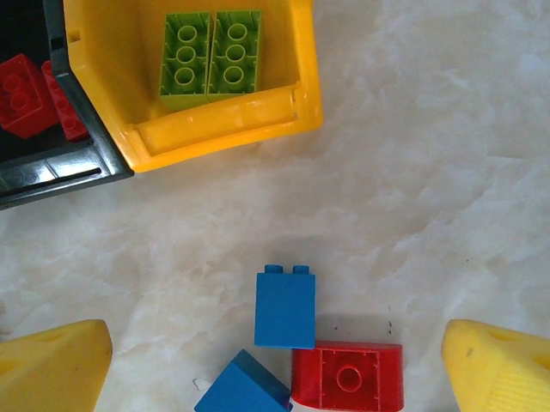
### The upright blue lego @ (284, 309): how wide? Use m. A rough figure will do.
0.03

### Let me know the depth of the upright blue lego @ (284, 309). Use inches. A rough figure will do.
7

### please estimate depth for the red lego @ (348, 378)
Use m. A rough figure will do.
0.18

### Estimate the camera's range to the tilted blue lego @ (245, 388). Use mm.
174

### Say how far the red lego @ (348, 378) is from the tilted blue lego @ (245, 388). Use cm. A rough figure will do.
6

